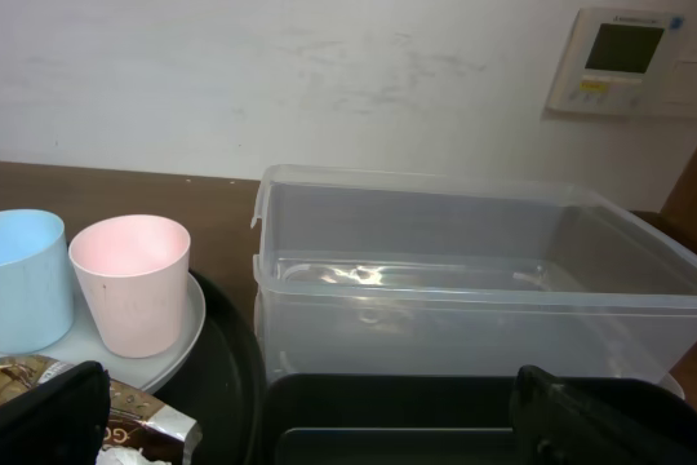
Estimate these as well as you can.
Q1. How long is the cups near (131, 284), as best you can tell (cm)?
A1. I'd put the cups near (131, 284) at 9.9 cm.

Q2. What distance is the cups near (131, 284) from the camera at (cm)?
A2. It's 24.6 cm away.

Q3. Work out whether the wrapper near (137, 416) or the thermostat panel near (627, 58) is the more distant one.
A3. The thermostat panel, by depth.

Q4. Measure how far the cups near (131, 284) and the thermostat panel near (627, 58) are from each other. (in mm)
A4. I'd say 640 mm.

